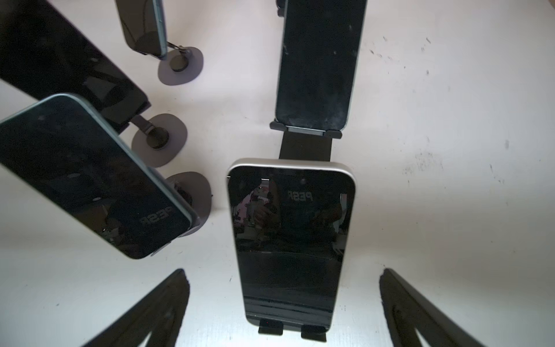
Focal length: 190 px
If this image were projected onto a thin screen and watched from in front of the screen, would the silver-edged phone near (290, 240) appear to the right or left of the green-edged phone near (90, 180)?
right
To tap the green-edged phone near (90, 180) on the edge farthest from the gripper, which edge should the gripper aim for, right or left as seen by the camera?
left
